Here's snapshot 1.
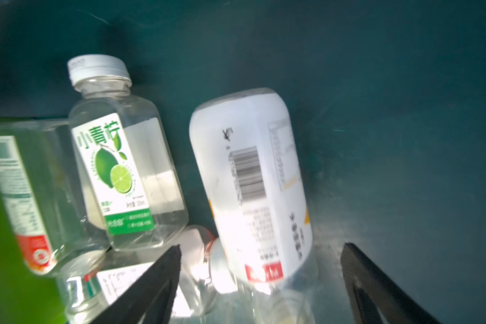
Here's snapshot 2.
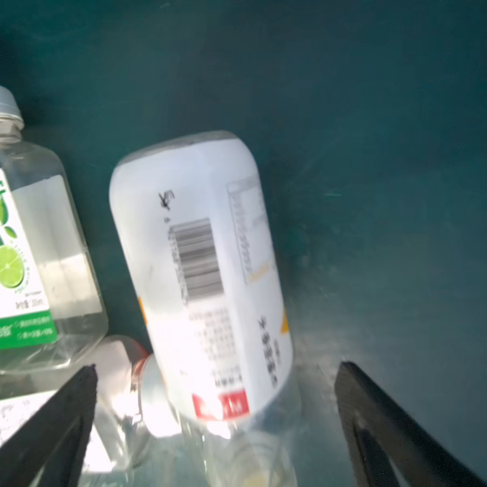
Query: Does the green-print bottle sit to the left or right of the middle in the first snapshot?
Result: left
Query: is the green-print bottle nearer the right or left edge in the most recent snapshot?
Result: left
